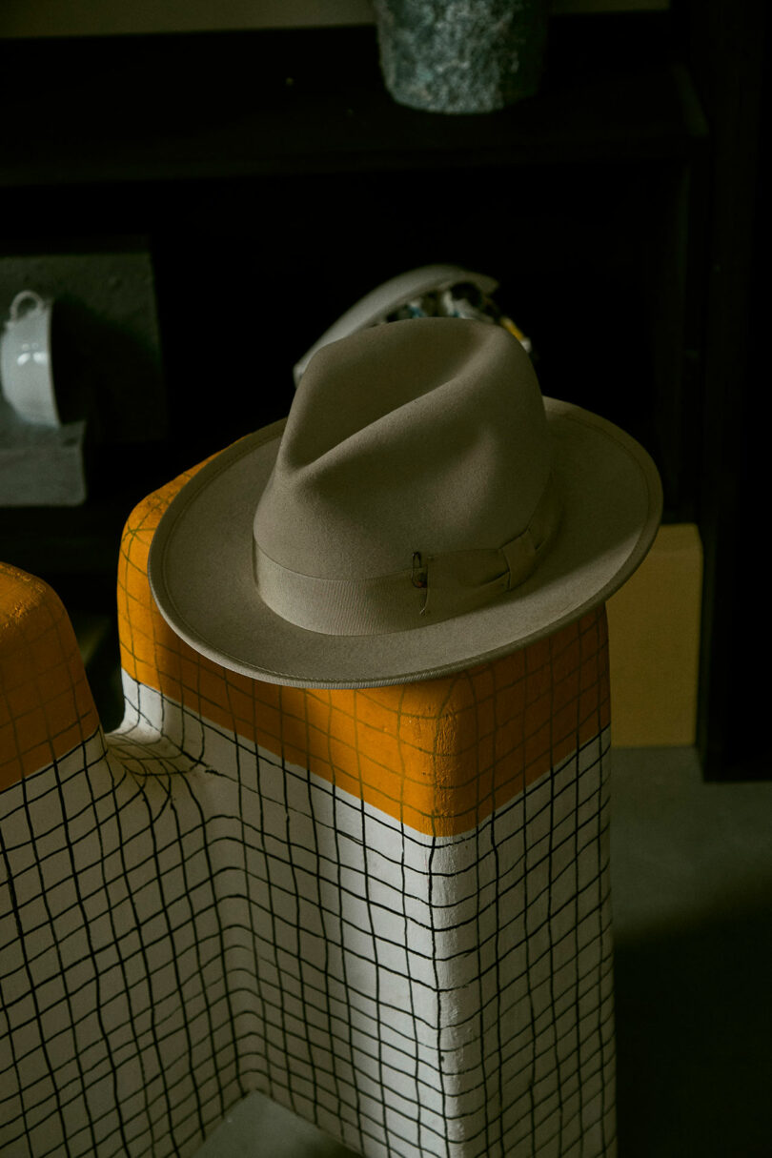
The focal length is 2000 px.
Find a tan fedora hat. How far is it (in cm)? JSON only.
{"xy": [403, 517], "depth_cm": 124.4}
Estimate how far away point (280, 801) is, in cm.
135.9
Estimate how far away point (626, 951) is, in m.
1.789
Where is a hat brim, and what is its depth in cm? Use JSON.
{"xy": [422, 652], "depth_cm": 124.1}
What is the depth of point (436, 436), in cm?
124.8
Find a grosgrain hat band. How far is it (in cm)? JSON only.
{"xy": [406, 586], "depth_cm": 124.4}
